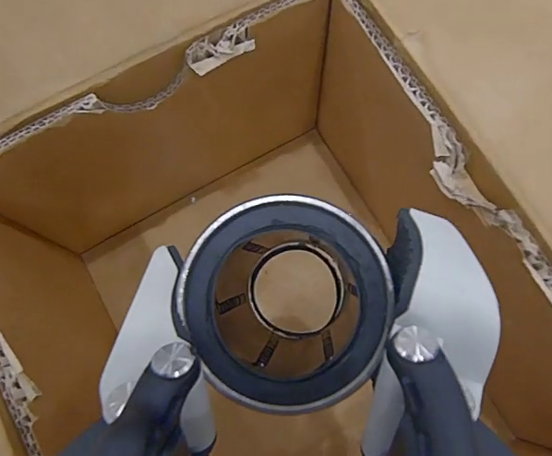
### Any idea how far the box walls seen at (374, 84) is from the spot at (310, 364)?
About 18.9 centimeters

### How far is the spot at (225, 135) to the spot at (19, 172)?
About 12.8 centimeters

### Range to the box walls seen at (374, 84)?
About 24.4 centimeters

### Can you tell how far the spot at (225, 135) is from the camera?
About 31.0 centimeters

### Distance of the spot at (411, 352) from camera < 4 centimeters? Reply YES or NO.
NO

